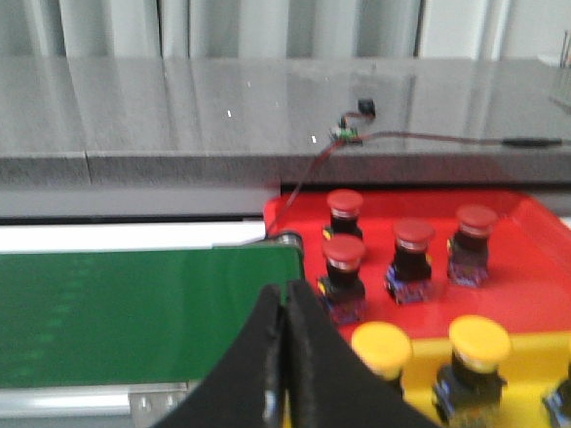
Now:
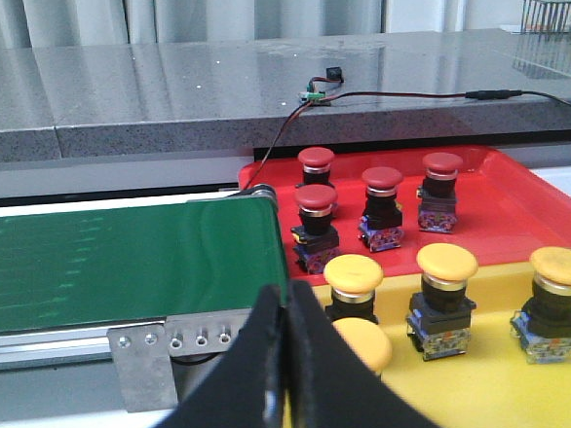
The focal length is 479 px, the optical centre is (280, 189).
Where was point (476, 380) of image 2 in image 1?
out of view
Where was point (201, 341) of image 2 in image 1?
hidden
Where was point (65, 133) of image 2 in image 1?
[96, 161]
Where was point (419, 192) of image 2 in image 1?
[450, 244]
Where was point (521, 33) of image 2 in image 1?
[561, 66]
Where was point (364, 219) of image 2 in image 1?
[392, 270]
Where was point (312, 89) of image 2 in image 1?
[343, 125]
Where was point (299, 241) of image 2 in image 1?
[324, 293]
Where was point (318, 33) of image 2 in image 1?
[350, 52]
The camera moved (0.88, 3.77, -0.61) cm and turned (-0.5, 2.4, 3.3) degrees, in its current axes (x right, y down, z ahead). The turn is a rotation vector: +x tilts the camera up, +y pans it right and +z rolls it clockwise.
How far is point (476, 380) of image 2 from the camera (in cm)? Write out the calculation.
Same point in image 1: out of view, so can't triangulate
Estimated depth ~ 32.1 cm
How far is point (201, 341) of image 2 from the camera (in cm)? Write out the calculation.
Same point in image 1: hidden, so can't triangulate
Estimated depth ~ 28.8 cm
